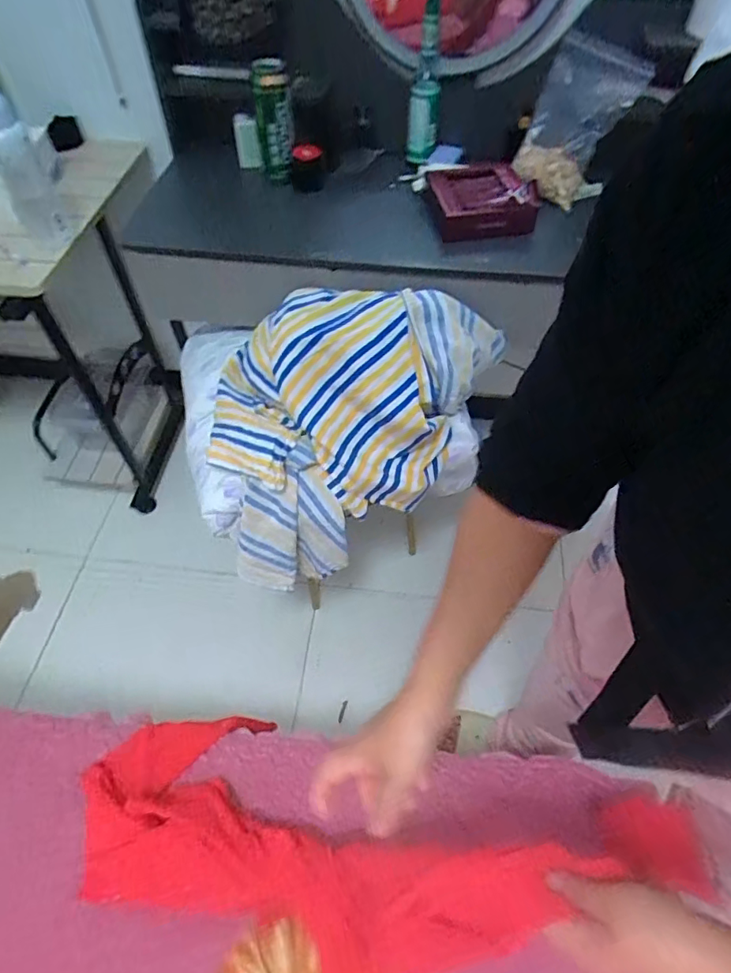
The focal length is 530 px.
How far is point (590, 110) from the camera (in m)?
0.87
